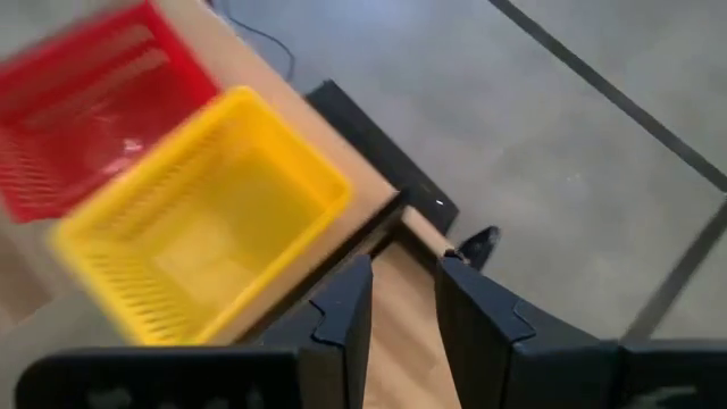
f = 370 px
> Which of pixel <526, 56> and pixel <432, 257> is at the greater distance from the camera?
pixel <526, 56>
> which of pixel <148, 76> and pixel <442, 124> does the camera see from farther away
pixel <442, 124>
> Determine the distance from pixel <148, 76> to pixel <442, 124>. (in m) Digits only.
1.186
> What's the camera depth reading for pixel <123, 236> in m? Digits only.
0.266
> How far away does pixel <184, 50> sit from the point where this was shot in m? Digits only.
0.315
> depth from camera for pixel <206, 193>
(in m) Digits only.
0.291
